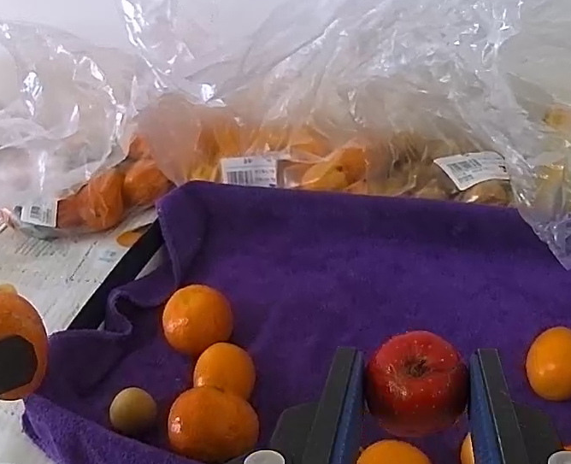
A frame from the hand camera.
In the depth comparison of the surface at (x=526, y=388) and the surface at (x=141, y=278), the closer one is the surface at (x=526, y=388).
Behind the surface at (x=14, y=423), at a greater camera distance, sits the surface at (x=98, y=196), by 13 centimetres.
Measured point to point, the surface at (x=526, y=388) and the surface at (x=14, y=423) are 30 centimetres apart.
